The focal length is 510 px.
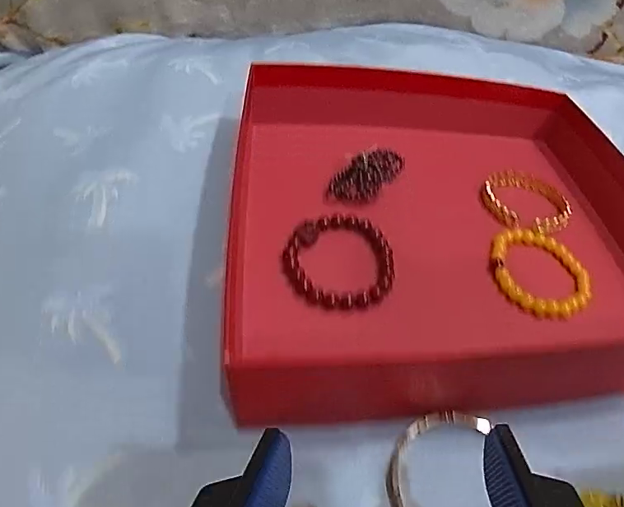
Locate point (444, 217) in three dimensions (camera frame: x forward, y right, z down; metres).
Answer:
(0.290, 0.077, -0.022)

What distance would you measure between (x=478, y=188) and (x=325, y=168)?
3.94 inches

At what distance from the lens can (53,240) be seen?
25.5 cm

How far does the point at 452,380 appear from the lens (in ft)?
0.556

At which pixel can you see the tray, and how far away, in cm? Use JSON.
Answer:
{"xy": [466, 384], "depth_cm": 17.3}

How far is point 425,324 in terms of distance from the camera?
23.0 cm

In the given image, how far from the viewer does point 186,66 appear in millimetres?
393

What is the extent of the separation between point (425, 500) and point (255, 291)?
12.2 centimetres

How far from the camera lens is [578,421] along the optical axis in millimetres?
192

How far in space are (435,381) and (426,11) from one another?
44.0cm

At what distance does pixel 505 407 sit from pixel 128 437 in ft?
0.506

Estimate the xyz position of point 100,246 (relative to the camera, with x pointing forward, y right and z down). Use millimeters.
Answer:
(253, -112, -6)

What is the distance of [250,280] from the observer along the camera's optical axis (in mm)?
243

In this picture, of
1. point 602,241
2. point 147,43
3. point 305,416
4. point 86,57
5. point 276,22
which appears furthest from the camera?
point 276,22

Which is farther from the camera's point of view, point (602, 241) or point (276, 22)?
point (276, 22)

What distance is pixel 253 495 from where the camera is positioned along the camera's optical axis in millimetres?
89

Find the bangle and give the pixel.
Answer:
(438,491)

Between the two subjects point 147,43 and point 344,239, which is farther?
point 147,43

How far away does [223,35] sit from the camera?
0.500m
